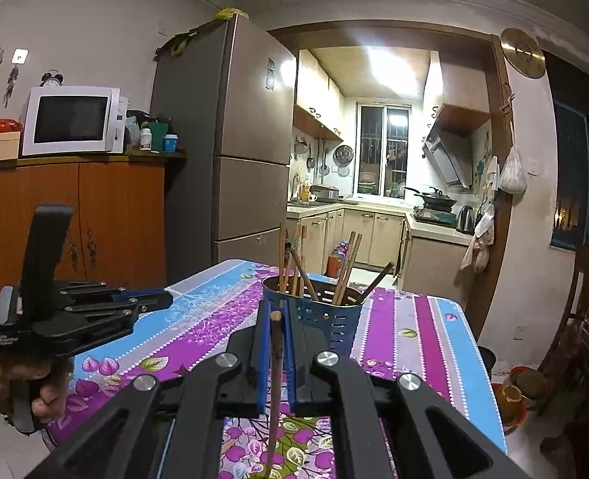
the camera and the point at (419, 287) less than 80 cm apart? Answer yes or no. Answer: no
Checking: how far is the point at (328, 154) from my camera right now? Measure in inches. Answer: 142.1
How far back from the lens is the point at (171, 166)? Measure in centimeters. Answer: 113.7
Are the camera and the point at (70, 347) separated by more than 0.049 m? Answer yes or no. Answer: yes
